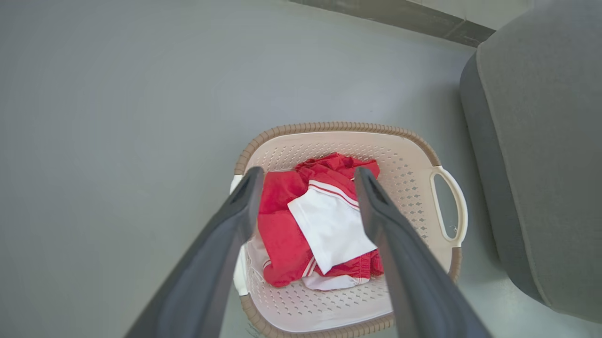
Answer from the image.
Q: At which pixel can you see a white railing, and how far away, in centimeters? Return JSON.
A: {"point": null, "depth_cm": null}
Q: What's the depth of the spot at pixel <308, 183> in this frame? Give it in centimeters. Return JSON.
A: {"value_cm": 34.1}
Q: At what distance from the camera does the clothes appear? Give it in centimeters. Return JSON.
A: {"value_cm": 33.3}
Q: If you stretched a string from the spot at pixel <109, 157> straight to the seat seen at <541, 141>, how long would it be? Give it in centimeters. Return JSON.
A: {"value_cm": 67.2}
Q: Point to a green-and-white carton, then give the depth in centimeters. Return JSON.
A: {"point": null, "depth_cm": null}
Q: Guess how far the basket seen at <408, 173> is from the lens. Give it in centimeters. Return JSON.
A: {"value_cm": 34.1}
